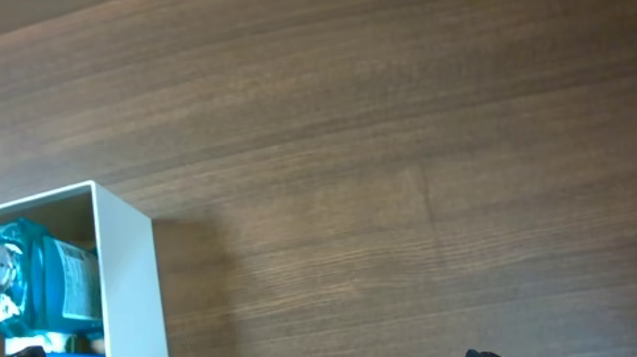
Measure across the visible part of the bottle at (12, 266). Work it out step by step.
Physical span ~ 7.0 cm
Edge pixels: (12, 222), (13, 336)
Apparent span = sqrt((13 - 12)**2 + (336 - 222)**2) = 114 px
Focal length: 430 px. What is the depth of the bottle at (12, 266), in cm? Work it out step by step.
Distance from the camera = focal length * physical span / apparent span = 430 * 7.0 / 114 = 26.4 cm
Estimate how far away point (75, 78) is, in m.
0.468
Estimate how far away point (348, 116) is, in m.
0.402
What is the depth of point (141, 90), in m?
0.449
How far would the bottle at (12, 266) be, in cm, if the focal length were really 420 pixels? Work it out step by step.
Distance from the camera = focal length * physical span / apparent span = 420 * 7.0 / 114 = 25.8 cm
